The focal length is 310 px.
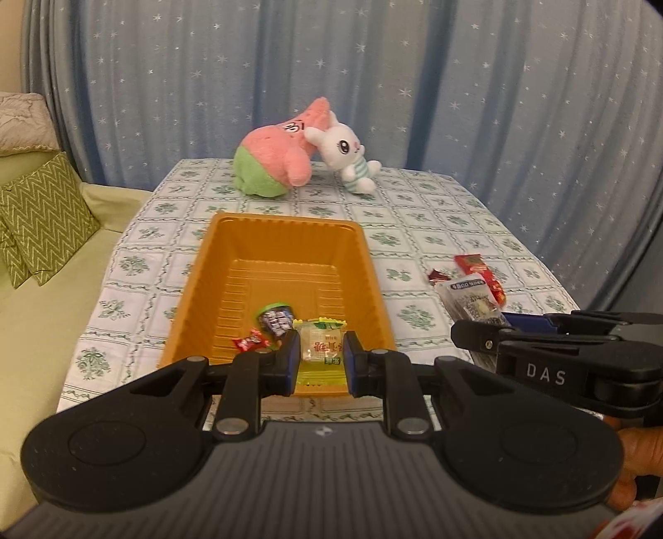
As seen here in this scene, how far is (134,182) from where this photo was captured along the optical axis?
3.493 feet

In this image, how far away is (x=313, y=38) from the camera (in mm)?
686

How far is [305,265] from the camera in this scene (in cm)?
44.9

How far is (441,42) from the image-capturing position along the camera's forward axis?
2.188 feet

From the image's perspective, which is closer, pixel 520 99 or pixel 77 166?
pixel 520 99

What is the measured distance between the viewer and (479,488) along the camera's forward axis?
0.125ft

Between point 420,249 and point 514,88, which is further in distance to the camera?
point 514,88

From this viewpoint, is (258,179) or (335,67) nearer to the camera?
(258,179)

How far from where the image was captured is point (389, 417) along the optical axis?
0.210 ft

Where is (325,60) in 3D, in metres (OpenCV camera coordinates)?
(0.007, -0.565, 0.731)

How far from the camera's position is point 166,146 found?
935 millimetres

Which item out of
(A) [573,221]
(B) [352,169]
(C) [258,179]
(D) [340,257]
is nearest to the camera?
(D) [340,257]

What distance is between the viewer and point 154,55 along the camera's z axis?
2.403 ft

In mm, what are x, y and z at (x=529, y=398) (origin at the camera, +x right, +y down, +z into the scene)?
(53, 35, 60)

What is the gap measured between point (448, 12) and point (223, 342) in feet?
3.164

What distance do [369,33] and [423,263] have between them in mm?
660

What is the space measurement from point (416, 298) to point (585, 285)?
1.168 meters

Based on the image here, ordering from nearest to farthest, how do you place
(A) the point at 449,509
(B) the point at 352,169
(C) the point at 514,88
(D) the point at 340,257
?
(A) the point at 449,509 < (D) the point at 340,257 < (B) the point at 352,169 < (C) the point at 514,88

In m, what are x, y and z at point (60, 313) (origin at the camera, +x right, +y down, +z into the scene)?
(-0.779, 0.150, 0.664)

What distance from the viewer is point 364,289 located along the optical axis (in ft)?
1.148

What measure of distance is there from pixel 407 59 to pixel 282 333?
718 mm

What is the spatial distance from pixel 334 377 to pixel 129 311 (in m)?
0.320

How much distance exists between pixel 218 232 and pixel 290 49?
653 millimetres
